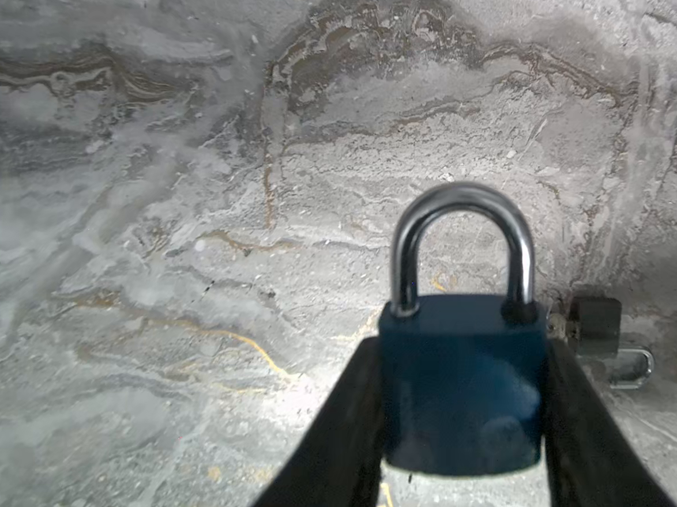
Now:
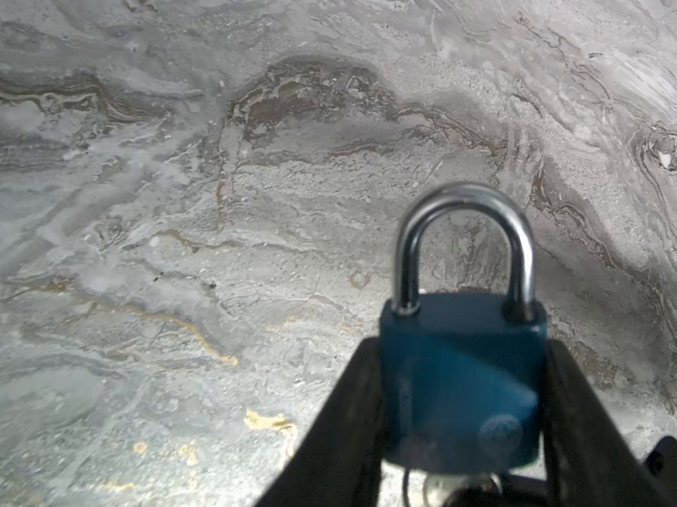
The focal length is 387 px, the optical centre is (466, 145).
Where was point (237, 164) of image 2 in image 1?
[284, 143]
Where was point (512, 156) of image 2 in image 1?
[646, 105]
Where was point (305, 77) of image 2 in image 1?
[358, 19]
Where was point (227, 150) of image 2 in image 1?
[270, 127]
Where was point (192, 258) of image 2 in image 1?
[245, 263]
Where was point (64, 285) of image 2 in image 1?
[111, 299]
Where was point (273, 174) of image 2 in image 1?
[328, 153]
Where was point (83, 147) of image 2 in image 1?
[106, 136]
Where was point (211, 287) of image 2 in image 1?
[270, 296]
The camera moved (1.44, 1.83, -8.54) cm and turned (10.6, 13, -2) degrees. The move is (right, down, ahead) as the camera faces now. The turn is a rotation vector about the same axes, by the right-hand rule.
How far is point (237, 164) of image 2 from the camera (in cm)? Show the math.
In image 1: (284, 143)
Lens distortion: small
Corrected for the turn = (284, 143) rotated by (-10.6, -13, 2) degrees = (156, 212)
Disparity in x = 156 − 237 = -81 px
Pixels from centre = 156 − 466 = -310 px
Depth = (focal length × move right − pixels from centre × move ahead) / disparity = (387 × 1.44 − (-310) × (-8.54)) / (-81) = (557.28 − 2647.4) / (-81) = -2090.12 / (-81) = 25.8 cm
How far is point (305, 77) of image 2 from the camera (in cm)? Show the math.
In image 1: (358, 19)
Lens distortion: small, but non-square pixels can throw off triangulation
Depth by eye ≈ 28.8 cm
